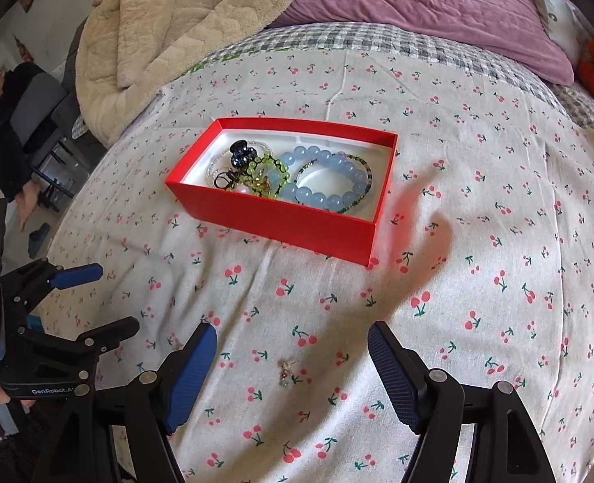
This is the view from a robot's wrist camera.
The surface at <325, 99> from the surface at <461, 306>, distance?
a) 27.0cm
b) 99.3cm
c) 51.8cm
a

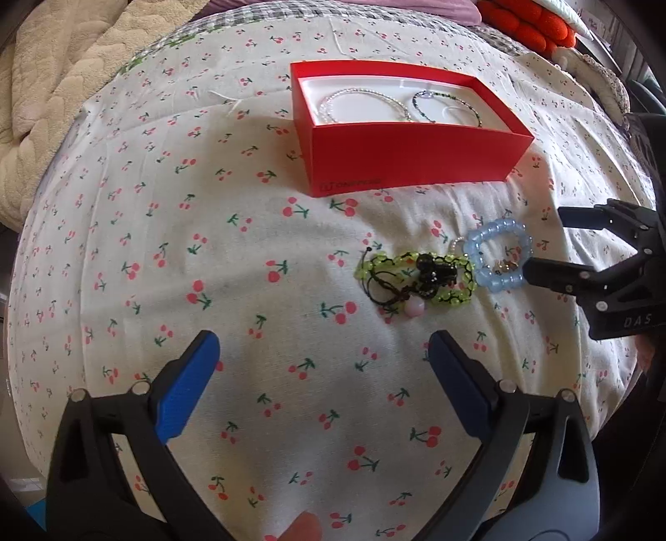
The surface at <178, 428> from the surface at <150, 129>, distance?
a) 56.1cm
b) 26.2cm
b

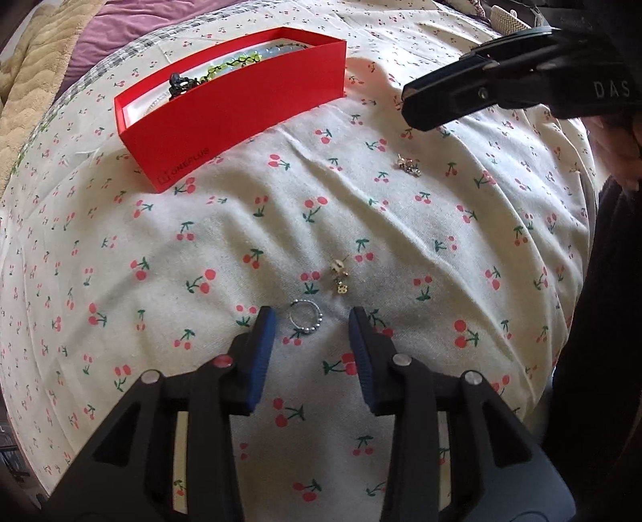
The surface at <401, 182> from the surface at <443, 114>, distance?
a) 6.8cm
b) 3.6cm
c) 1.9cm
a

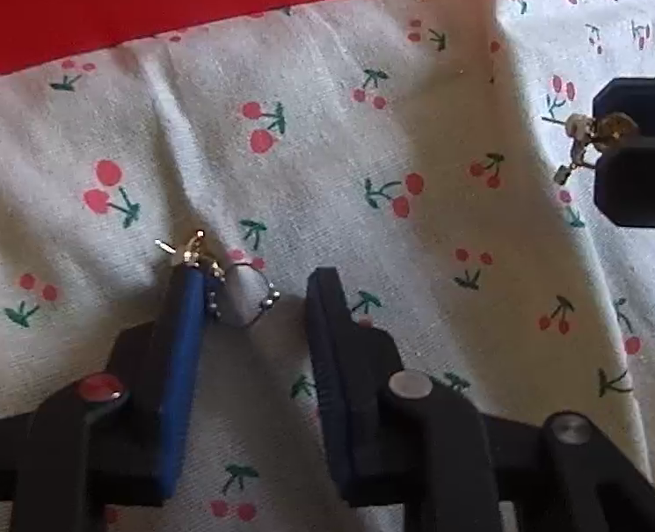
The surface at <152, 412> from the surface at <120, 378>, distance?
1.1cm

